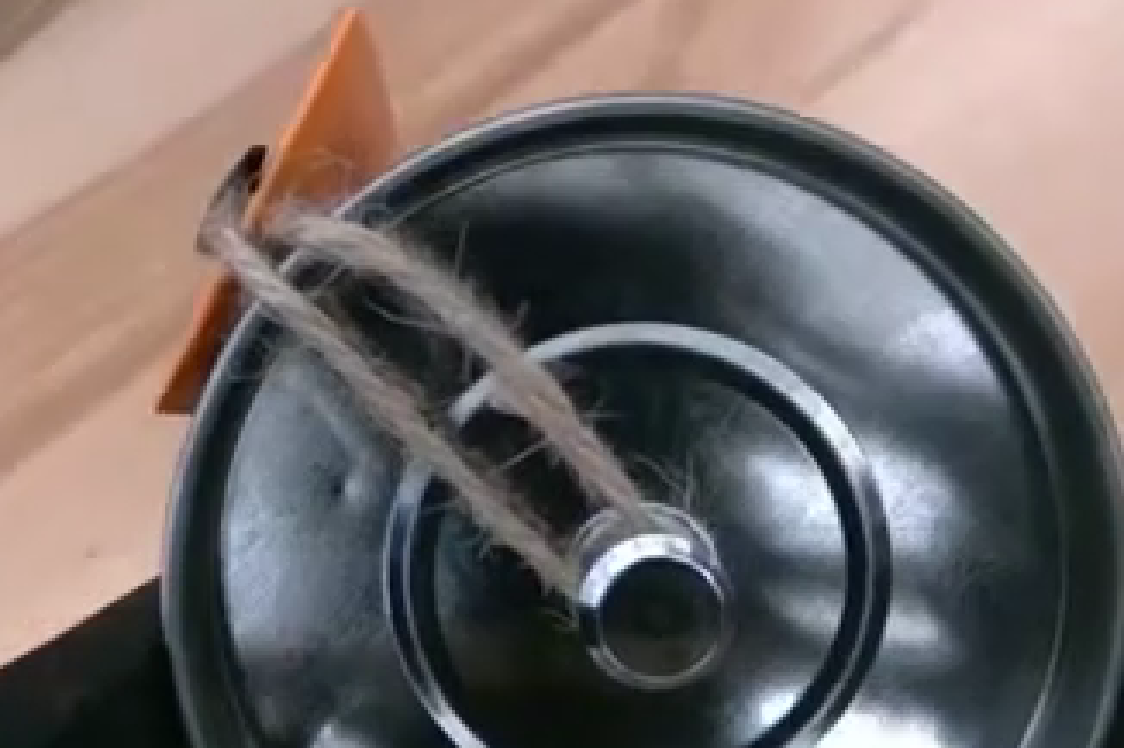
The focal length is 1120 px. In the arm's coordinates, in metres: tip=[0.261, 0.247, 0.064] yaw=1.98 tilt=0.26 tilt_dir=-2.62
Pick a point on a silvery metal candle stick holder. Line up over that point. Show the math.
Silvery metal candle stick holder: at (646, 525)
Going straight down, the gripper lands at: (636, 613)
Offset right in the image: about -0.001 m
Offset up in the image: about 0.013 m
Image right, in the arm's axes = (cos(yaw), sin(yaw)) = (cos(1.98), sin(1.98)) = (-0.398, 0.917)
Image up, in the arm's axes = (-sin(yaw), cos(yaw)) = (-0.917, -0.398)
Move = offset right * image right + offset up * image up = -0.001 * (-0.398, 0.917) + 0.013 * (-0.917, -0.398) = (-0.012, -0.006) m
Goal = tip + move = (0.261, 0.247) + (-0.012, -0.006) = (0.249, 0.241) m
Length of the move = sqrt((-0.012)^2 + (-0.006)^2) = 0.013 m
Already lined up (within 0.02 m)? 0.013 < 0.02, so yes
